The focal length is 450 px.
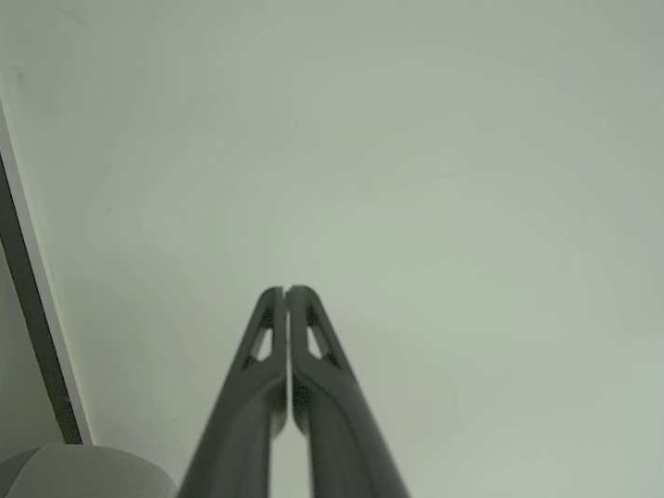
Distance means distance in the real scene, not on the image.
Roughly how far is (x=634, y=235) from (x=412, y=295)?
363 millimetres

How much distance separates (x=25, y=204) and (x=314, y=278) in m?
0.487

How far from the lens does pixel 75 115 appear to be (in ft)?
2.047

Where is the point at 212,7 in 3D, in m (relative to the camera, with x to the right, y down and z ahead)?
(-0.156, -0.318, 0.583)

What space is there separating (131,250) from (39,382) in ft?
1.202

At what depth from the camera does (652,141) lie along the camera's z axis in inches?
27.85

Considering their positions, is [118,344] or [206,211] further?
[118,344]

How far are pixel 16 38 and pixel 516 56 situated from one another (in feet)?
2.250

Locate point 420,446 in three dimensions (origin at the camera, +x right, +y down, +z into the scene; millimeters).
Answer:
(190, 424, 975)

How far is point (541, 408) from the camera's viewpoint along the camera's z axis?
94.2cm

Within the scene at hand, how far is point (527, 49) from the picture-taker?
25.29 inches

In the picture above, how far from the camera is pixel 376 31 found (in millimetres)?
617

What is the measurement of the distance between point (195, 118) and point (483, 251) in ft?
1.656

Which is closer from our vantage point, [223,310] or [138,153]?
[138,153]

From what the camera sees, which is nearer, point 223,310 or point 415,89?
point 415,89

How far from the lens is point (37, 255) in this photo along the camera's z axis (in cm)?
70.4

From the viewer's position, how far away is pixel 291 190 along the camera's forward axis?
0.705 metres

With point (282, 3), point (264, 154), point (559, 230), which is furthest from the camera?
point (559, 230)

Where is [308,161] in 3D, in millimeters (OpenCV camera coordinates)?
(-36, -132, 687)

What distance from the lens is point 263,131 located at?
2.167ft

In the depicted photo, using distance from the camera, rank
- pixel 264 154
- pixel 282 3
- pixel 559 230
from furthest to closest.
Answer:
pixel 559 230, pixel 264 154, pixel 282 3

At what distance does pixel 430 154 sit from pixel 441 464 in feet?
2.281

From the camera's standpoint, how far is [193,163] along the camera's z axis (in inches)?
26.45
